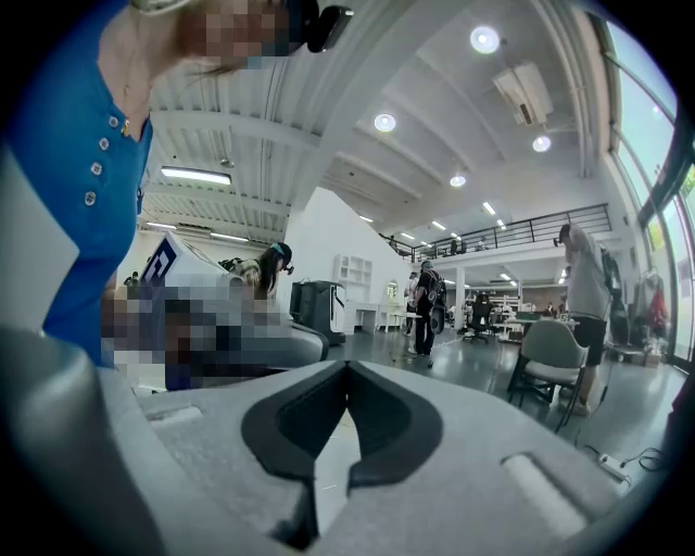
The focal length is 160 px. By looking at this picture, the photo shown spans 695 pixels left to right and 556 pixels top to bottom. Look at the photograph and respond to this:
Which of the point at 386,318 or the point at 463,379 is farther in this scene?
the point at 386,318

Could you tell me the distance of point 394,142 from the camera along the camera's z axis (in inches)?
184.39

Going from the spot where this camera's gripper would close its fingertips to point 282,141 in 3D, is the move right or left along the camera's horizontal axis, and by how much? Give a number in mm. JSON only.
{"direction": "left", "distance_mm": 717}

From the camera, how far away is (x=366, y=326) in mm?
4272

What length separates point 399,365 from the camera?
2030mm

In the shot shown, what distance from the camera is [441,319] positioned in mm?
2296

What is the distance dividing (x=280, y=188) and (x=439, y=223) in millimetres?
8075

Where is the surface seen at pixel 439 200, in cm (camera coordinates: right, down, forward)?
(414.4, -364.6, 653.8)

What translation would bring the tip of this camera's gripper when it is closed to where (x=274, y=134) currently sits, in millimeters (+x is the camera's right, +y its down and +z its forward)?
(-783, -1588, 1187)

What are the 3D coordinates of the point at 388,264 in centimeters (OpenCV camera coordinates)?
(121.0, -46.6, 496.9)

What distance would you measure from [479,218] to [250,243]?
9.93m

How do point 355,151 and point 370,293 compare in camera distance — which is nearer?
point 370,293

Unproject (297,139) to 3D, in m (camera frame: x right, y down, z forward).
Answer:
(-0.562, -1.511, 1.400)

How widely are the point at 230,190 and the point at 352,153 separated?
16.155ft

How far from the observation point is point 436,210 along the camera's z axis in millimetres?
6692

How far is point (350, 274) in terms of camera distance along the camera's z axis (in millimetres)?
4111

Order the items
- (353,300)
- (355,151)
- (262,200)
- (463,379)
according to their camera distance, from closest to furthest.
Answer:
(463,379)
(262,200)
(353,300)
(355,151)

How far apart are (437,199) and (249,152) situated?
24.991ft

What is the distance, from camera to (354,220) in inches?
175.58

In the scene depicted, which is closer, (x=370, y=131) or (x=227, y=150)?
(x=227, y=150)

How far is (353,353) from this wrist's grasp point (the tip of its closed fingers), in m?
2.54

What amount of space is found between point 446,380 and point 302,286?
2.49m

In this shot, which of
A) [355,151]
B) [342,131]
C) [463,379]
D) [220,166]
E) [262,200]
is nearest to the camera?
[342,131]

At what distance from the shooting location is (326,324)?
2.54 metres

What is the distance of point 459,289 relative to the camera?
17.803 ft

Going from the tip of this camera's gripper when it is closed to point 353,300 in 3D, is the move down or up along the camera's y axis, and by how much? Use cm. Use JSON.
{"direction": "down", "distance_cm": 46.4}

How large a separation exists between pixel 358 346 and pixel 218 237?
485.9 centimetres
